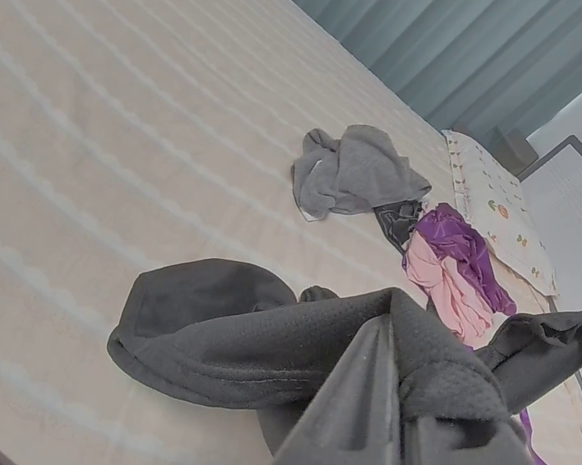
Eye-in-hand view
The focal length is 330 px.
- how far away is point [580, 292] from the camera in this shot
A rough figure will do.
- 0.75 meters
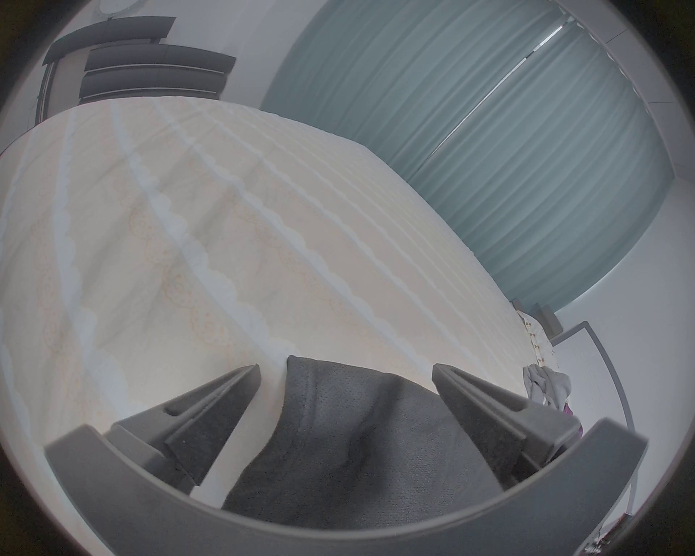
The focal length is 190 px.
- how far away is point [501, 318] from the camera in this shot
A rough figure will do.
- 0.52 meters
